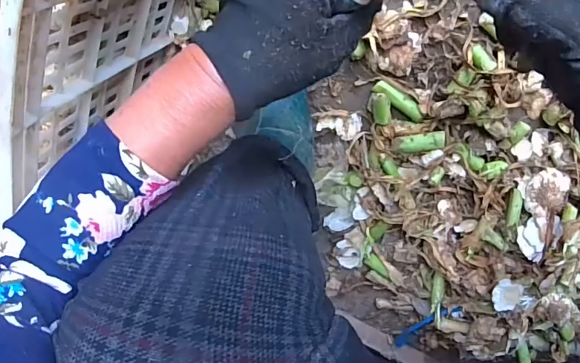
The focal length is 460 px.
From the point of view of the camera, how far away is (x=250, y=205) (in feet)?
0.927

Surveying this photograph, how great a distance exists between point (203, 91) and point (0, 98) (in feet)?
0.405

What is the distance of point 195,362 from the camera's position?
0.530 feet

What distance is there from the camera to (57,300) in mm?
217

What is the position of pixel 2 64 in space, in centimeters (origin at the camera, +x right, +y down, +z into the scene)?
(-16.3, -6.4, 21.5)

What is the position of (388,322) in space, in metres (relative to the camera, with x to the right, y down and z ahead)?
(0.147, 0.213, 0.655)

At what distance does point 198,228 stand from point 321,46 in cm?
11.9

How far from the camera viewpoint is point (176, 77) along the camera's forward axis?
0.790ft

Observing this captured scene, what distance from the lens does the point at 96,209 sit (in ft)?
0.778

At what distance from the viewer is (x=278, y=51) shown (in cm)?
23.5

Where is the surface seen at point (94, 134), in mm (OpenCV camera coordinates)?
(-114, -26, 247)

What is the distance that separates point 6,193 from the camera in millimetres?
263

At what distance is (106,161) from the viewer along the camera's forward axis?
0.784ft

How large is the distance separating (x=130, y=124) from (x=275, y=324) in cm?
13.3

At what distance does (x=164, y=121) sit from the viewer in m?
0.239
